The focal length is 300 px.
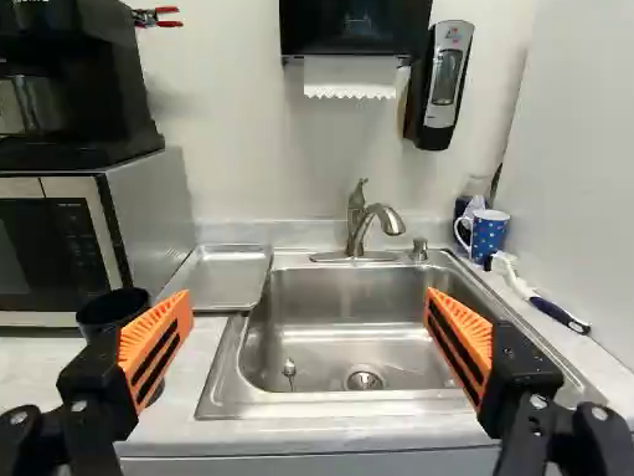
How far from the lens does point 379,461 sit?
1.477ft

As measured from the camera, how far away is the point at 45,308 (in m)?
0.54

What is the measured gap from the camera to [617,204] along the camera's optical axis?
1.778 feet

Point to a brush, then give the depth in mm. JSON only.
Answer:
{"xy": [544, 303], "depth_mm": 663}

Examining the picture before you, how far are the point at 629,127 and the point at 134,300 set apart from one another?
866mm

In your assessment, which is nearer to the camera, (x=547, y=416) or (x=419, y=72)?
(x=547, y=416)

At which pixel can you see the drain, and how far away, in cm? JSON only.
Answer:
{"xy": [362, 380], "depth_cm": 76.0}

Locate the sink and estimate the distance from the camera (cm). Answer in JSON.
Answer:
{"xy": [313, 342], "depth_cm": 85.1}

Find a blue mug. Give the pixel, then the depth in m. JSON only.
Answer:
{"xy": [484, 235], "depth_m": 0.824}

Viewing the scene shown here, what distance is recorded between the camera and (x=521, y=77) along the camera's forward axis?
81.7 centimetres

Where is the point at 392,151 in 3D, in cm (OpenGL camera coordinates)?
(22.3, 25.8, -88.4)

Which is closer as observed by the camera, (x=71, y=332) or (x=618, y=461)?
(x=618, y=461)

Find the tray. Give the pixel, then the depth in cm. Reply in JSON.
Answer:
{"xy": [226, 276], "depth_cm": 78.9}

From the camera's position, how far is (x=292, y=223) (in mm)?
931

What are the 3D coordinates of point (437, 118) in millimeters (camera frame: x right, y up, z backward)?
(307, 306, -763)

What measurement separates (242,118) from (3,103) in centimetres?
49.4

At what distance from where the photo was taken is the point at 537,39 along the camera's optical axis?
2.348 ft

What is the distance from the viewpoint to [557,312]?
637 mm

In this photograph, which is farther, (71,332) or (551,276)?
(551,276)

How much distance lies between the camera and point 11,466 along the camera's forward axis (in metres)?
0.08

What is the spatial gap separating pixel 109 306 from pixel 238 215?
1.756 ft

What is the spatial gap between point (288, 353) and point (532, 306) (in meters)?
0.60
